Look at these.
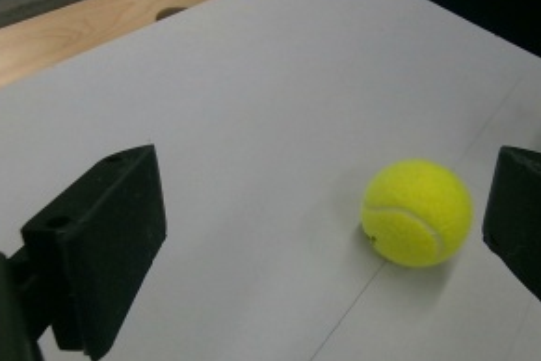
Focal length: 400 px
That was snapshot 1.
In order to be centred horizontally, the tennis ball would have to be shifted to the left.
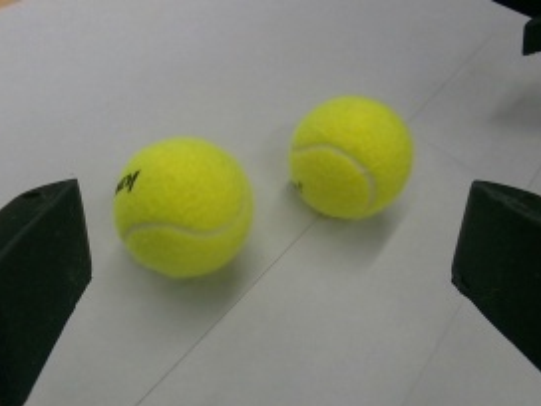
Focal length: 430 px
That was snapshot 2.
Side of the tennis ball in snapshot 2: left.
